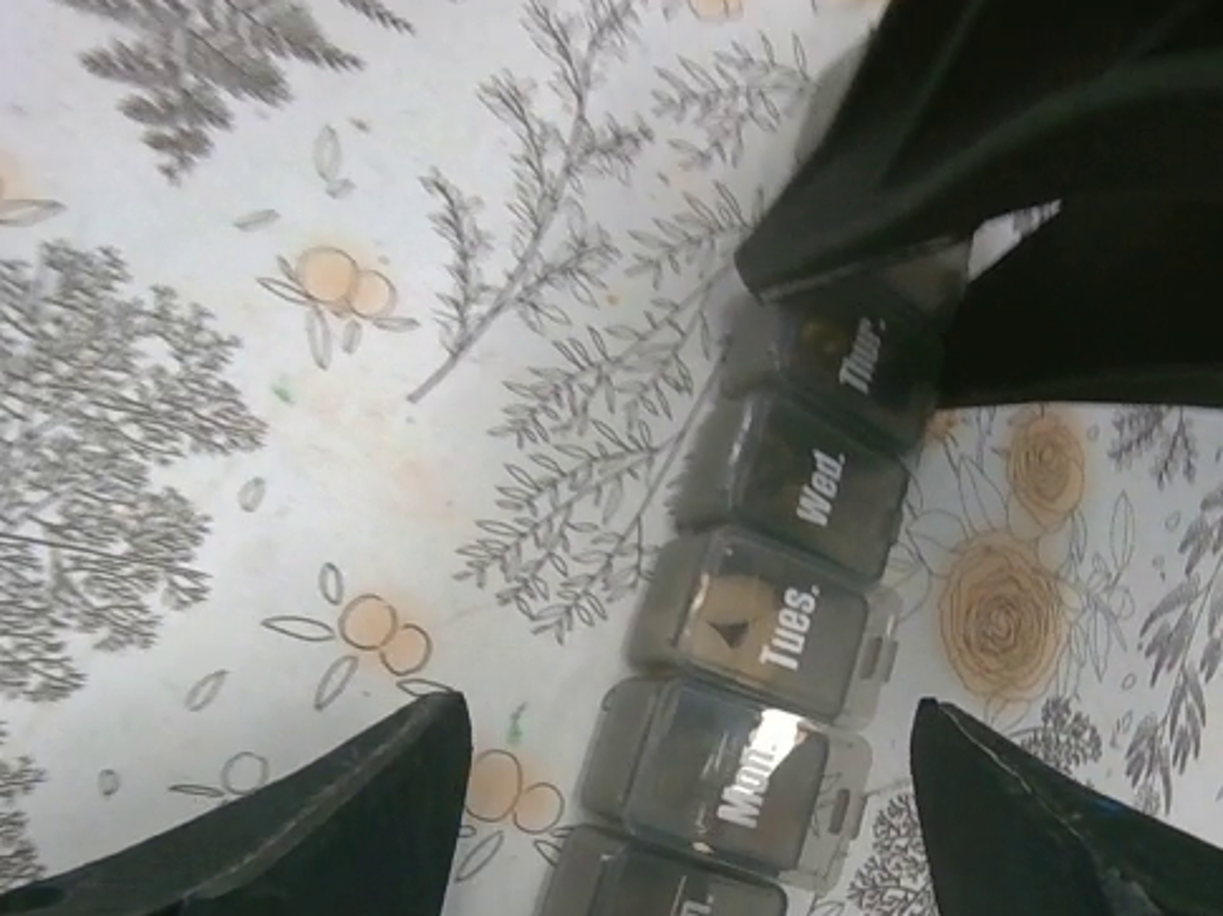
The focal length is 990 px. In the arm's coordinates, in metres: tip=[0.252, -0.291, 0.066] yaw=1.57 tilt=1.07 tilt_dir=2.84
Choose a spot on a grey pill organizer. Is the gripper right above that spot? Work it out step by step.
Grey pill organizer: pixel (722, 775)
Going straight down, the gripper lands at: (611, 721)
Offset right in the picture ~ 0.017 m
Offset up in the picture ~ -0.009 m
Picture right, in the arm's axes = (cos(yaw), sin(yaw)) = (cos(1.57), sin(1.57)) = (0.001, 1.000)
Picture up, in the arm's axes = (-sin(yaw), cos(yaw)) = (-1.000, 0.001)
Move = offset right * picture right + offset up * picture up = 0.017 * (0.001, 1.000) + (-0.009) * (-1.000, 0.001) = (0.009, 0.017) m
Goal = tip + move = (0.252, -0.291) + (0.009, 0.017) = (0.261, -0.274) m
Length of the move = sqrt(0.009**2 + 0.017**2) = 0.019 m
Lined up (within 0.02 m)? 0.019 < 0.02, so yes
